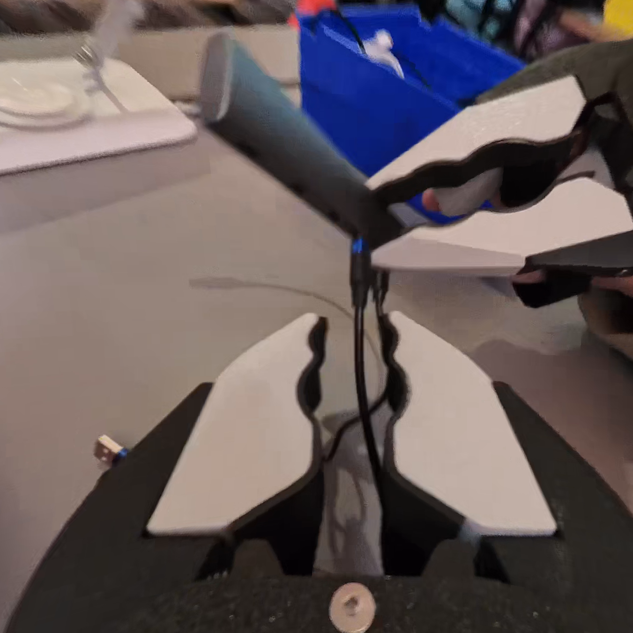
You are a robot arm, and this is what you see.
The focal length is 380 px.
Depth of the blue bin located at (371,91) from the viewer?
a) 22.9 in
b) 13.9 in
b
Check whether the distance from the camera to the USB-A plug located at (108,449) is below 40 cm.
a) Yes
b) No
a
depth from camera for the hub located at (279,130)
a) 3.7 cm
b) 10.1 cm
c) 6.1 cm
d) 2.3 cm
b
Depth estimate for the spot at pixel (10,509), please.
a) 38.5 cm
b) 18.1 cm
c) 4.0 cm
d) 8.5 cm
b
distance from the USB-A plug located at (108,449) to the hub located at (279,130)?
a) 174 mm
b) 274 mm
a
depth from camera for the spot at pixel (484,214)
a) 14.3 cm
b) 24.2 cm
a
